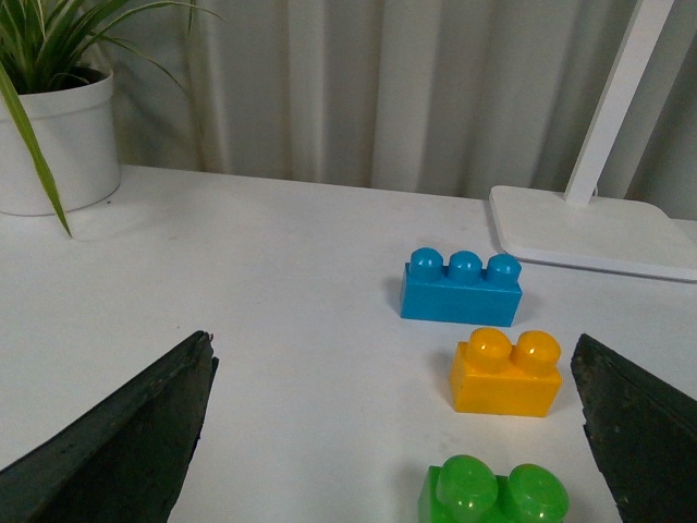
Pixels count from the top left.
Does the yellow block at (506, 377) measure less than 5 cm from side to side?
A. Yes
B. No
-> B
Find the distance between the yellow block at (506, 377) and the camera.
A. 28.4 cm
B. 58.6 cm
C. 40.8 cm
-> A
